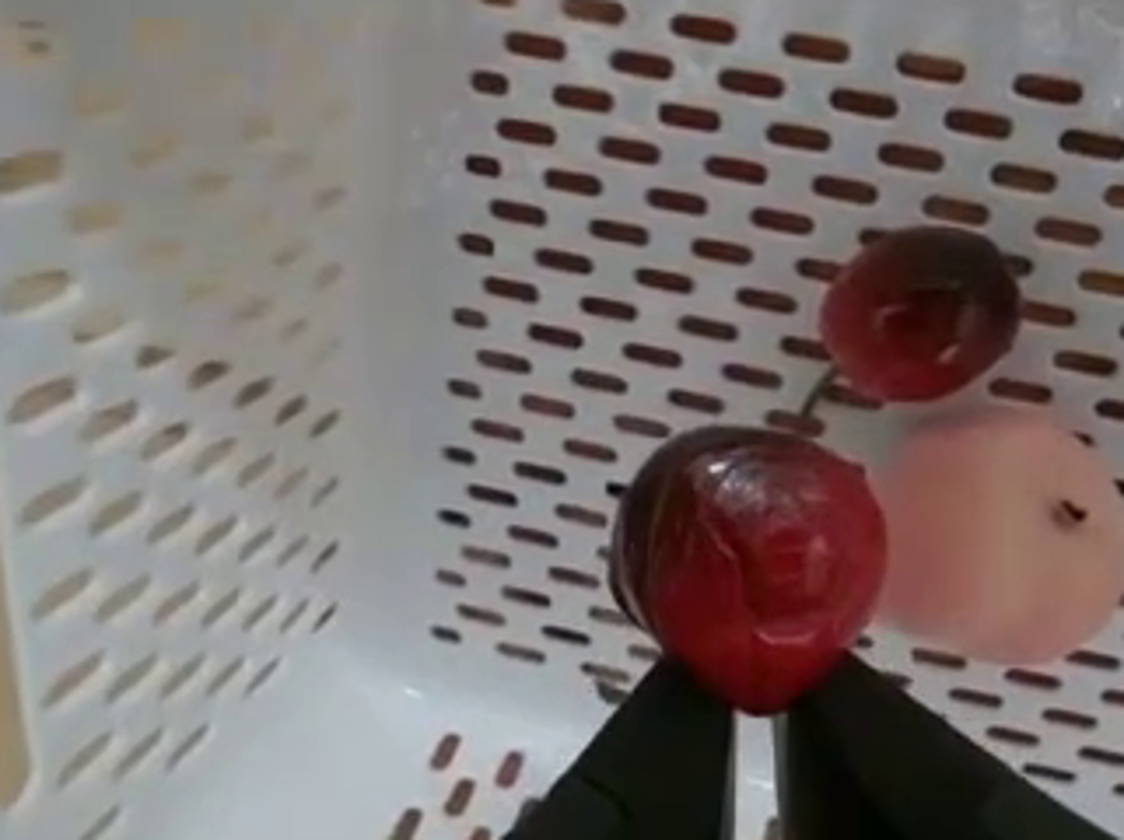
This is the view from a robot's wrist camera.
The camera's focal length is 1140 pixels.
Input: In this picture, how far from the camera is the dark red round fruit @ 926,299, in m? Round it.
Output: 0.14 m
